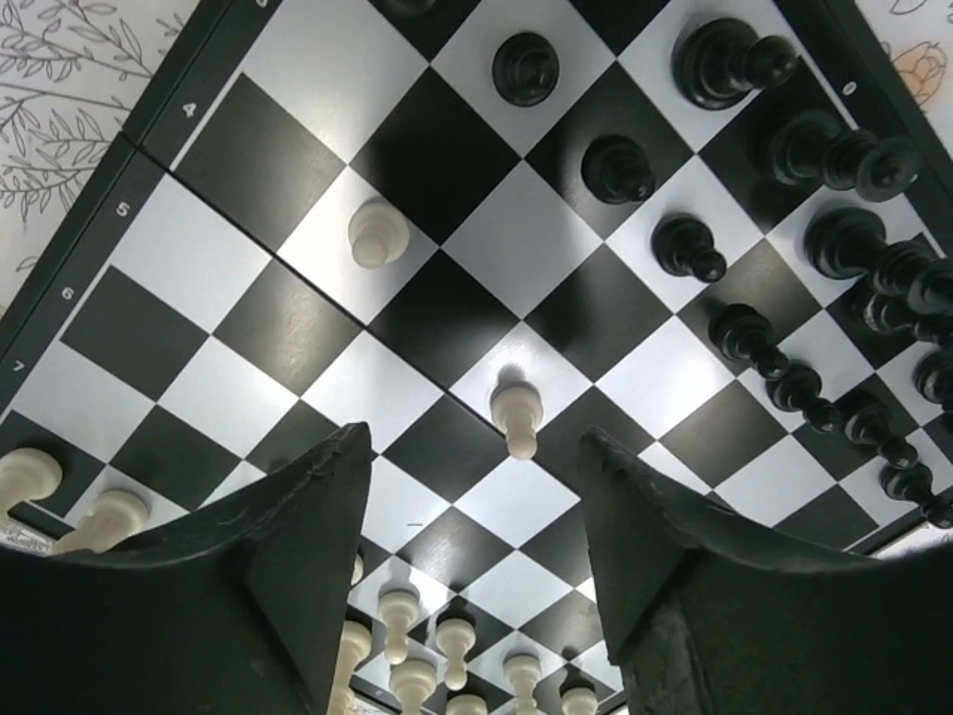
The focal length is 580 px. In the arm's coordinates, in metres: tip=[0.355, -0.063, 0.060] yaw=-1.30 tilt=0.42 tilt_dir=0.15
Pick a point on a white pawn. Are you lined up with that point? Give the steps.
White pawn: at (378, 230)
Where the gripper would land: (467, 382)
Gap right in the image ≈ -0.022 m
Gap up in the image ≈ 0.050 m
Image right, in the arm's axes = (cos(yaw), sin(yaw)) = (cos(-1.30), sin(-1.30)) = (0.267, -0.964)
Image up, in the arm's axes = (-sin(yaw), cos(yaw)) = (0.964, 0.267)
Move = gap right * image right + gap up * image up = -0.022 * (0.267, -0.964) + 0.050 * (0.964, 0.267) = (0.042, 0.035) m
Goal = tip + move = (0.355, -0.063) + (0.042, 0.035) = (0.397, -0.028) m
Length of the move = sqrt(0.042^2 + 0.035^2) = 0.055 m
Lined up (within 0.02 m)? 0.055 >= 0.02, so no
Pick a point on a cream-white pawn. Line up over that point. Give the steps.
Cream-white pawn: at (116, 517)
Where the gripper would land: (467, 382)
Gap right in the image ≈ -0.114 m
Gap up in the image ≈ -0.045 m
Image right, in the arm's axes = (cos(yaw), sin(yaw)) = (cos(-1.30), sin(-1.30)) = (0.267, -0.964)
Image up, in the arm's axes = (-sin(yaw), cos(yaw)) = (0.964, 0.267)
Move = gap right * image right + gap up * image up = -0.114 * (0.267, -0.964) + (-0.045) * (0.964, 0.267) = (-0.074, 0.098) m
Goal = tip + move = (0.355, -0.063) + (-0.074, 0.098) = (0.281, 0.035) m
Length of the move = sqrt((-0.074)^2 + 0.098^2) = 0.123 m
Lined up already (within 0.02 m)? 0.123 >= 0.02, so no
